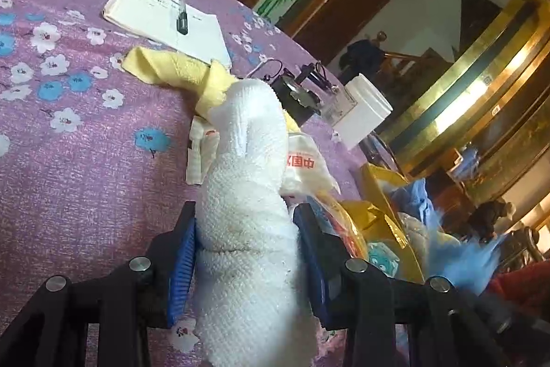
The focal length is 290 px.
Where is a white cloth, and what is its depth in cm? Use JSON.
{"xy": [256, 327], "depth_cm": 7.6}
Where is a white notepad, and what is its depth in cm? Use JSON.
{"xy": [144, 10], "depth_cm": 33.1}
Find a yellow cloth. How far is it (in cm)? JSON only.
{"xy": [157, 67], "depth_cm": 23.1}
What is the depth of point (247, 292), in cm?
8.3
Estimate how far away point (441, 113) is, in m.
1.919
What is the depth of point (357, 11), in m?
4.595
